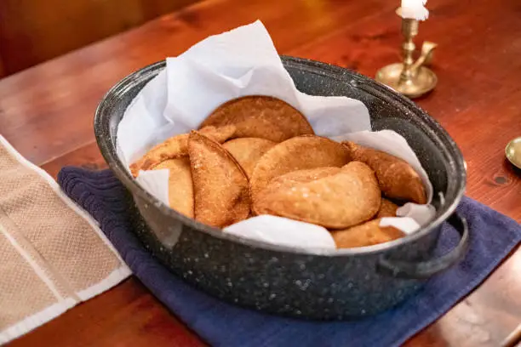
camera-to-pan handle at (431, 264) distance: 86 cm
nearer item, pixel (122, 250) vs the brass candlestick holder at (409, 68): pixel (122, 250)
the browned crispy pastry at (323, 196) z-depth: 91 cm
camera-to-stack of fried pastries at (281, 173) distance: 99 cm
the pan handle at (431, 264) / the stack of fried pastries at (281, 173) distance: 20 cm
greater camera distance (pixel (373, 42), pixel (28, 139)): pixel (373, 42)
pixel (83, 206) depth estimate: 104 cm
